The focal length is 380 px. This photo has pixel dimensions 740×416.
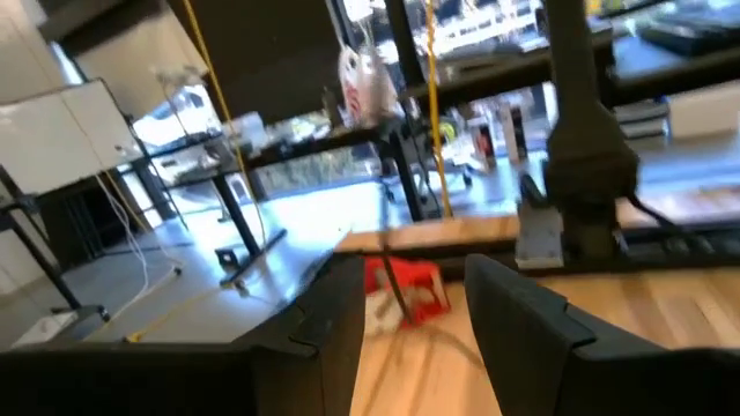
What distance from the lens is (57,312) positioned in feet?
8.596

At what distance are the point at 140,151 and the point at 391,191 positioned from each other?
2635 mm

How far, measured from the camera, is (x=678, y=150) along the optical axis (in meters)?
2.279

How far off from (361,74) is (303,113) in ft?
4.895

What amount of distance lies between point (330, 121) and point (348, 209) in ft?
4.128

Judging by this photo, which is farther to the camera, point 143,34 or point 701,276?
point 143,34

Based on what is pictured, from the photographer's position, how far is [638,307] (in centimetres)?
35.7

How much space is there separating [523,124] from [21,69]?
4405mm

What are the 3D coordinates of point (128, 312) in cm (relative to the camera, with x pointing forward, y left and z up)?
(262.8, 173.7, -71.7)

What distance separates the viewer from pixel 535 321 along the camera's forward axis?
0.213 feet

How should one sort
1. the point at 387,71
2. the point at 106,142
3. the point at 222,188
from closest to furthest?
the point at 387,71 → the point at 222,188 → the point at 106,142

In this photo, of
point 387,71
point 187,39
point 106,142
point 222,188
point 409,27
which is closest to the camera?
point 409,27

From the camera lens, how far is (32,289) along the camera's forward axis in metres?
3.340

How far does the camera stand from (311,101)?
3233 millimetres

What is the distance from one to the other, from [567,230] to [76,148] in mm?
4198

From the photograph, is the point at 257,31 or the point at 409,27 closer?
the point at 409,27

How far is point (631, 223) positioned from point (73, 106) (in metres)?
4.311

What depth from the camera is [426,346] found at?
1.308 ft

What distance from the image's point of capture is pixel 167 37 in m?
3.336

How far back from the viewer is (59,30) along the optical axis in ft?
11.396

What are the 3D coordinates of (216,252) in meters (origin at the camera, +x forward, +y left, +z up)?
(2.899, 1.219, -0.317)

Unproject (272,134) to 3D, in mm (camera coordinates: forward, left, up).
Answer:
(2437, 660, 503)

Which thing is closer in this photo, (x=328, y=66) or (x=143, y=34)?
(x=328, y=66)
